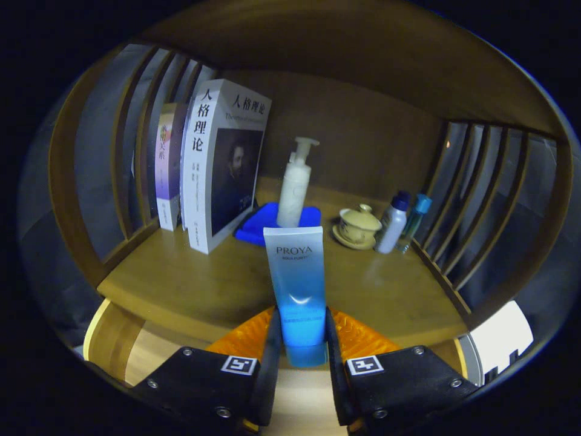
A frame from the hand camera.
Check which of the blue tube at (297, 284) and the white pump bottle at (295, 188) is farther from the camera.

That's the white pump bottle.

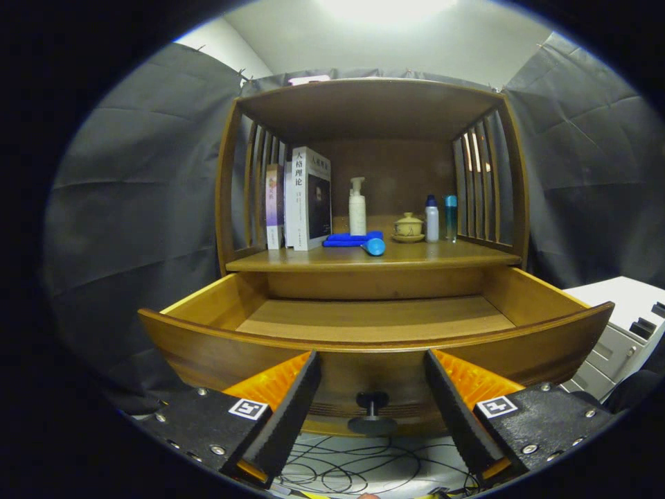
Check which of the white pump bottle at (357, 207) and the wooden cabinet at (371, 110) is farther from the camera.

That's the white pump bottle.

